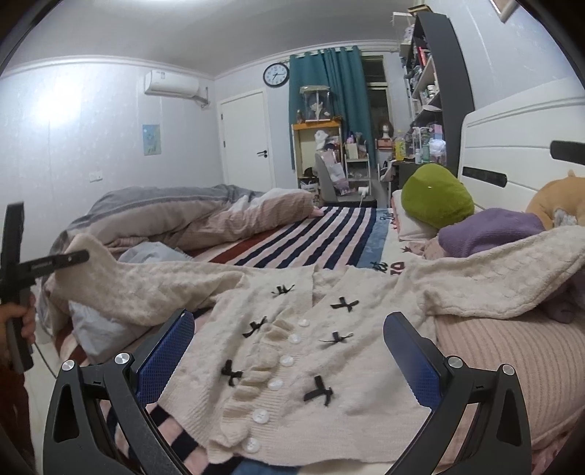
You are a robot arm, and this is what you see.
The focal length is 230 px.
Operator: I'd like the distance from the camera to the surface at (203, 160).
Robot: 126 inches
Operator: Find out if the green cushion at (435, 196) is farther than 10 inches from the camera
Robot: Yes
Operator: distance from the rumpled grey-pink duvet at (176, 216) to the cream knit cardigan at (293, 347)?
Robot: 24 inches
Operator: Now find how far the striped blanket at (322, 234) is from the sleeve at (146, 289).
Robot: 28 inches
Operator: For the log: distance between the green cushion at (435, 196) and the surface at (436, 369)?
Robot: 31 inches
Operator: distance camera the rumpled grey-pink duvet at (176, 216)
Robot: 29 inches
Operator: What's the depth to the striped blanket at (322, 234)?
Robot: 37 inches
